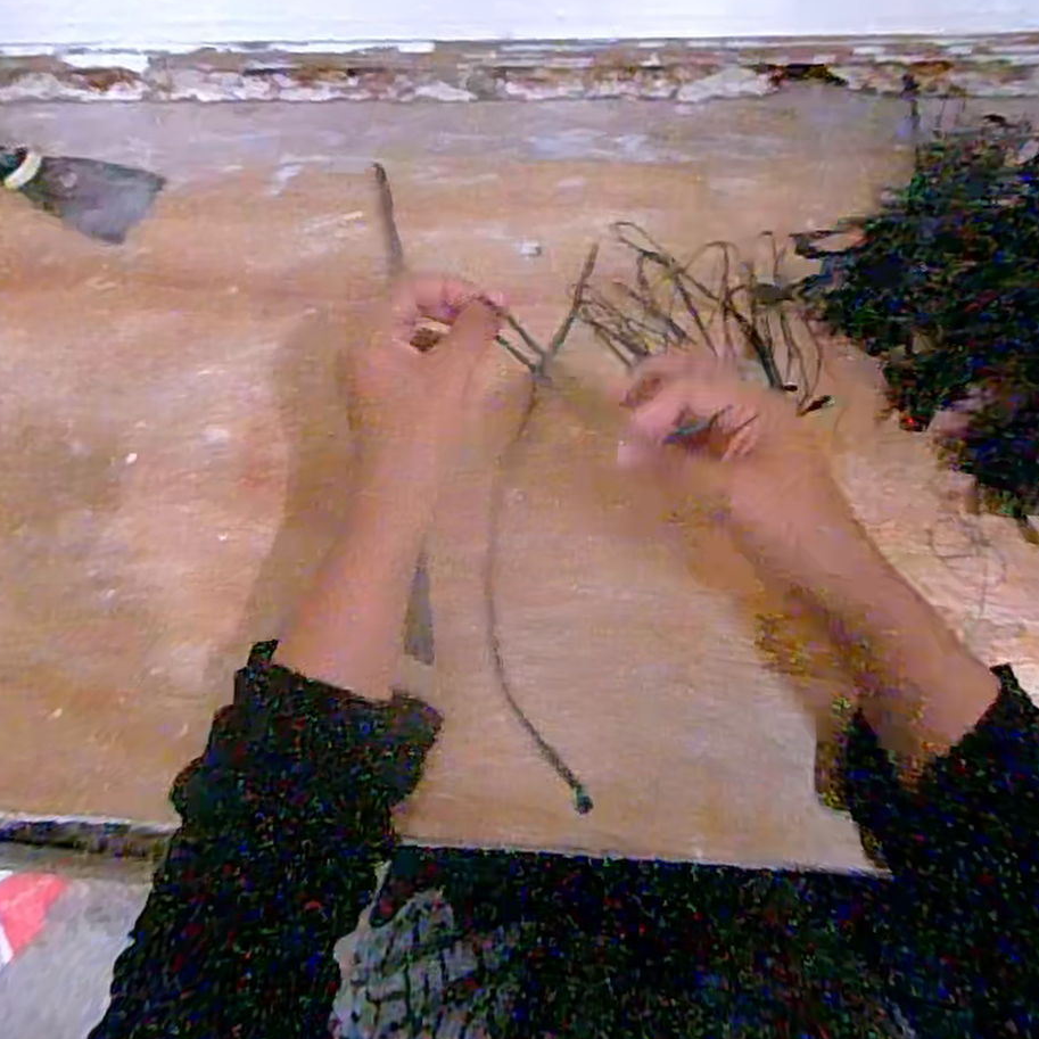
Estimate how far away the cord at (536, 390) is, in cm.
46.0
